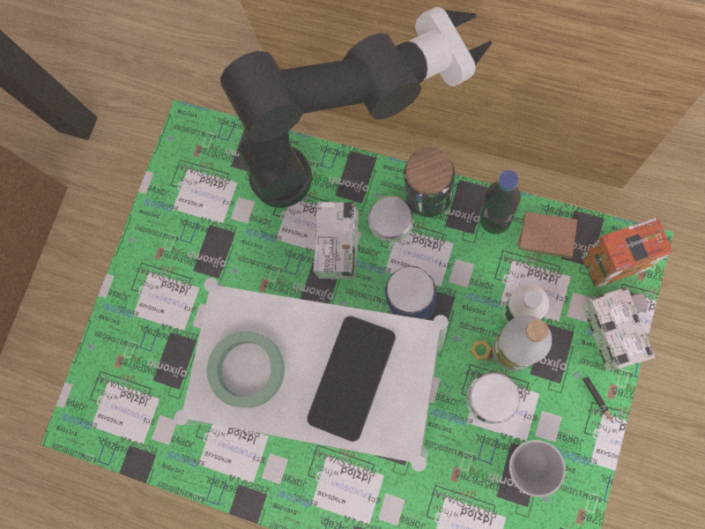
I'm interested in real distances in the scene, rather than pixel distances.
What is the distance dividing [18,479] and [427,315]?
1455mm

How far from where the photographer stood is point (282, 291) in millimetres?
1363

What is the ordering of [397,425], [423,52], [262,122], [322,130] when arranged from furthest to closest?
[322,130], [423,52], [262,122], [397,425]

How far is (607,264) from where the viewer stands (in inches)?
46.49

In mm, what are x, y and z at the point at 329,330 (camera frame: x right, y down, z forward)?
(-33, 93, 1006)

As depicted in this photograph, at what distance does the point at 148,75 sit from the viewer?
7.485 feet

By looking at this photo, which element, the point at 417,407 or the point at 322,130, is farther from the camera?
the point at 322,130

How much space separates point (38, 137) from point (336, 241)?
56.32 inches

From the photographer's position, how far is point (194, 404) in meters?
1.004

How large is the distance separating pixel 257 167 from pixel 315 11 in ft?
1.730

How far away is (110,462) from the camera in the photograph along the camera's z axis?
4.360 feet

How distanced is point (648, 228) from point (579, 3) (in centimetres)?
43.9

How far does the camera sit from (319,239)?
130.0cm

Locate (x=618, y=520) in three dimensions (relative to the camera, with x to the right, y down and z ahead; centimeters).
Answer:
(69.5, 66.9, 186.1)

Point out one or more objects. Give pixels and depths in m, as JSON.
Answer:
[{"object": "marker", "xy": [597, 398], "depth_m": 1.250}, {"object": "box", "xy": [336, 240], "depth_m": 1.296}, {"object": "bottle", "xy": [526, 302], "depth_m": 1.160}]

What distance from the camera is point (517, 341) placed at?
3.526 feet

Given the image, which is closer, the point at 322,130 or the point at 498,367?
the point at 498,367

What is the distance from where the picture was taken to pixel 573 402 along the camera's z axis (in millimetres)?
1264
